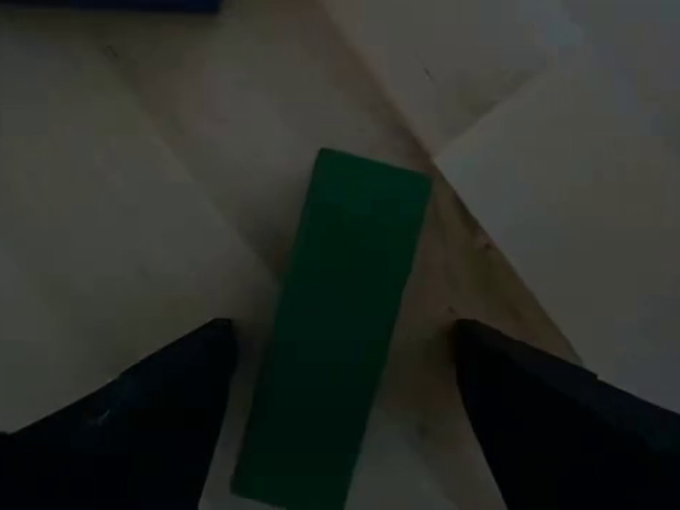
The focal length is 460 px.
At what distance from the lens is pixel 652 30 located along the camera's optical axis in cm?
10.4

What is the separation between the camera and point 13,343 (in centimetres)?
9.5

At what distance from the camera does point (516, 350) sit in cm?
8.8

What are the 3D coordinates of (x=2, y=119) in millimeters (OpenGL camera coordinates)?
(-72, 29, -92)

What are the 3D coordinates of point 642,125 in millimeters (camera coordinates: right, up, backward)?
(66, 28, -105)

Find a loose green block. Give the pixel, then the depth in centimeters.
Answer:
[332, 326], 9.0 centimeters

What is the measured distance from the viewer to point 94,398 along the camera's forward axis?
6.4cm

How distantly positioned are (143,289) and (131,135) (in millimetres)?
33

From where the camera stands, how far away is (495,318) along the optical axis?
0.346 feet

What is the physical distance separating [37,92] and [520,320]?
116mm

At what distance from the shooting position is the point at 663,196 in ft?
0.350

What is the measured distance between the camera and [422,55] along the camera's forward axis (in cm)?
10.0

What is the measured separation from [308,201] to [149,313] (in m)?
0.044

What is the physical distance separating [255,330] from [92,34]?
0.072 meters

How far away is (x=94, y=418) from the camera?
5.8cm
